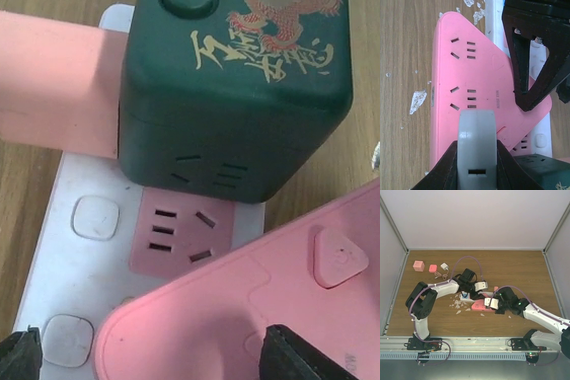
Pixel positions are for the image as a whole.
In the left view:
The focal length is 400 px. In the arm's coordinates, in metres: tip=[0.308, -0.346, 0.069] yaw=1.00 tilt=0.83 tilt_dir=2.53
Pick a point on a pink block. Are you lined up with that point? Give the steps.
Pink block: pixel (45, 98)
Where the gripper would land, going straight down: (148, 355)
Gap right in the picture ≈ -0.029 m
Gap up in the picture ≈ 0.068 m
Picture right, in the arm's axes = (cos(yaw), sin(yaw)) = (cos(1.00), sin(1.00)) = (0.540, 0.841)
Picture up, in the arm's axes = (-sin(yaw), cos(yaw)) = (-0.841, 0.540)
Move = gap right × picture right + gap up × picture up = -0.029 × (0.540, 0.841) + 0.068 × (-0.841, 0.540) = (-0.073, 0.012) m
New position = tip + move = (0.308, -0.346) + (-0.073, 0.012) = (0.235, -0.334) m
Distance to move = √((-0.073)² + 0.012²) = 0.074 m
Lined up (within 0.02 m)? 0.074 ≥ 0.02, so no
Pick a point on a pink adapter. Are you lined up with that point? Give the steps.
Pink adapter: pixel (248, 351)
Where the gripper would land, going straight down: (148, 355)
Gap right in the picture ≈ 0.025 m
Gap up in the picture ≈ 0.000 m
Picture right, in the arm's axes = (cos(yaw), sin(yaw)) = (cos(1.00), sin(1.00)) = (0.540, 0.841)
Picture up, in the arm's axes = (-sin(yaw), cos(yaw)) = (-0.841, 0.540)
Move = gap right × picture right + gap up × picture up = 0.025 × (0.540, 0.841) + 0.000 × (-0.841, 0.540) = (0.014, 0.021) m
New position = tip + move = (0.308, -0.346) + (0.014, 0.021) = (0.322, -0.325) m
Distance to move = √(0.014² + 0.021²) = 0.025 m
Lined up (within 0.02 m)? 0.025 ≥ 0.02, so no
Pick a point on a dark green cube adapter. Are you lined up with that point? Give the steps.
Dark green cube adapter: pixel (238, 77)
Where the gripper would land, going straight down: (148, 355)
Gap right in the picture ≈ 0.020 m
Gap up in the picture ≈ 0.059 m
Picture right, in the arm's axes = (cos(yaw), sin(yaw)) = (cos(1.00), sin(1.00)) = (0.540, 0.841)
Picture up, in the arm's axes = (-sin(yaw), cos(yaw)) = (-0.841, 0.540)
Move = gap right × picture right + gap up × picture up = 0.020 × (0.540, 0.841) + 0.059 × (-0.841, 0.540) = (-0.039, 0.049) m
New position = tip + move = (0.308, -0.346) + (-0.039, 0.049) = (0.269, -0.297) m
Distance to move = √((-0.039)² + 0.049²) = 0.063 m
Lined up (within 0.02 m)? 0.063 ≥ 0.02, so no
